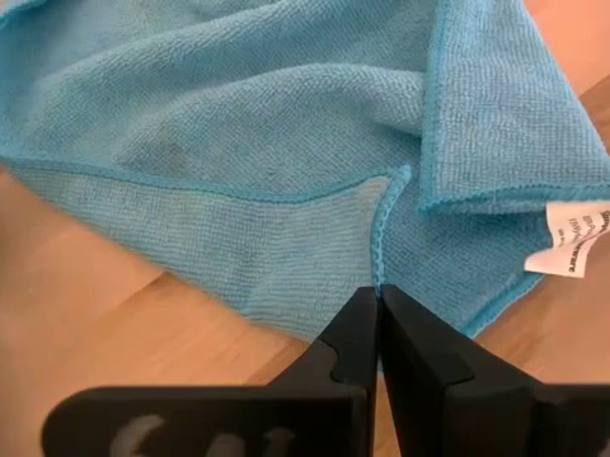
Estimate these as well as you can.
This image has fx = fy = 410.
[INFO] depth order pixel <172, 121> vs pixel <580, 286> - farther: pixel <172, 121>
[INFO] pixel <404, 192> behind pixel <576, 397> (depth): 132 mm
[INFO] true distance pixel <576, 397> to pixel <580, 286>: 141 mm
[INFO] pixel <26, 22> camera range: 211 mm
